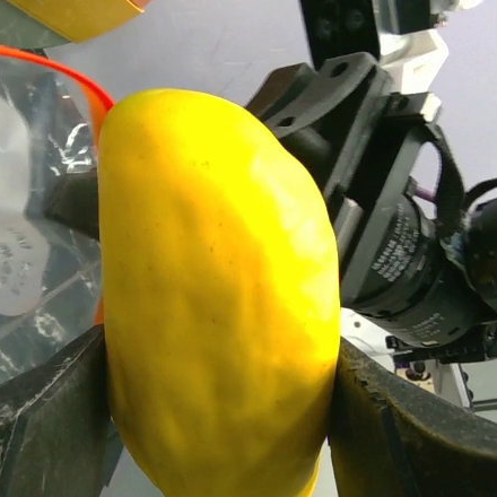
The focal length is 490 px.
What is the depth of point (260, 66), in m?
0.631
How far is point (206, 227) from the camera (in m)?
0.101
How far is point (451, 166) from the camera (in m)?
0.193
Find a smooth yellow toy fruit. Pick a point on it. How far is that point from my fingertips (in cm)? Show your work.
Where the fingertips would meet: pixel (217, 337), depth: about 14.9 cm
Smooth yellow toy fruit: pixel (217, 237), depth: about 10.1 cm
Forward = object depth - fingertip depth = 10.1 - 14.9 = -4.8 cm
Right of the fingertips: about 0.1 cm
Down from the fingertips: about -2.7 cm
Total distance = sqrt(forward^2 + right^2 + down^2) = sqrt((-4.8)^2 + 0.1^2 + (-2.7)^2) = 5.5 cm
